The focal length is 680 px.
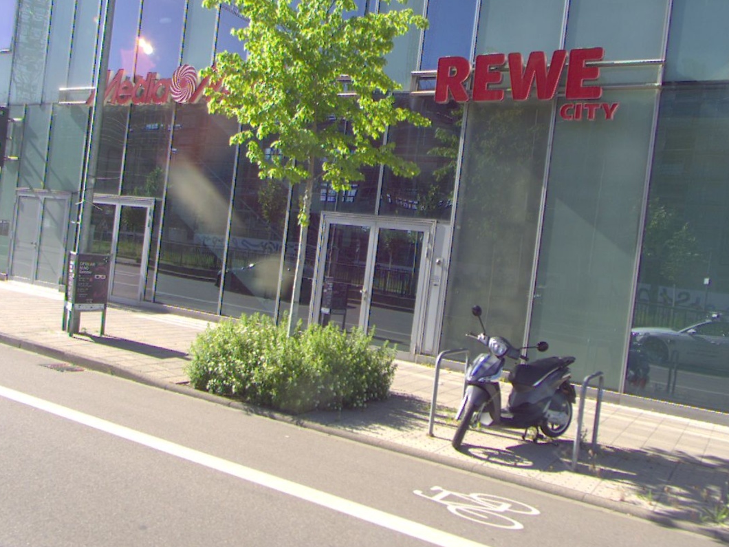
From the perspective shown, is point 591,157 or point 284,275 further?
point 284,275

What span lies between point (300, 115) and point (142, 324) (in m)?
6.33

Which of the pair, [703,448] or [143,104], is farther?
[143,104]

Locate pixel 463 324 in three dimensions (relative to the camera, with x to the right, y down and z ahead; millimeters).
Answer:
(1672, 830, 11511)

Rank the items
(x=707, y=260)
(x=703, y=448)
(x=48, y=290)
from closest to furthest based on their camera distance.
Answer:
(x=703, y=448) < (x=707, y=260) < (x=48, y=290)

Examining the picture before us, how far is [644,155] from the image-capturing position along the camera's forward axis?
10.2 metres

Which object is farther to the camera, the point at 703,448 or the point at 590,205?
the point at 590,205

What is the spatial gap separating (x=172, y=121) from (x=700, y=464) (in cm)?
1227

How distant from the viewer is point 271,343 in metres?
8.35

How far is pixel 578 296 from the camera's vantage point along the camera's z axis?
10.5m

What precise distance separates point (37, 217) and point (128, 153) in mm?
3527

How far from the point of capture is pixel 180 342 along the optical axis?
11.2 m

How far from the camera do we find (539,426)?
724 cm

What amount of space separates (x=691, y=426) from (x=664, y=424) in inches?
16.0

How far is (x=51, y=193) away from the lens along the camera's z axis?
679 inches

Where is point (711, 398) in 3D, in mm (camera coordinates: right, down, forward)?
(4818, 1668, 9501)

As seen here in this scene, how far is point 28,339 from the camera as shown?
1001cm

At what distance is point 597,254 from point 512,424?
4.35 metres

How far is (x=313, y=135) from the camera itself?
25.5 ft

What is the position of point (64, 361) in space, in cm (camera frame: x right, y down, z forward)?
(-412, 117, 922)

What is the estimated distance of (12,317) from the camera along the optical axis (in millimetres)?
11996

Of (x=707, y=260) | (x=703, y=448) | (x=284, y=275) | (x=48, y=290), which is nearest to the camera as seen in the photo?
(x=703, y=448)

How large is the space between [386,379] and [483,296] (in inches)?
131
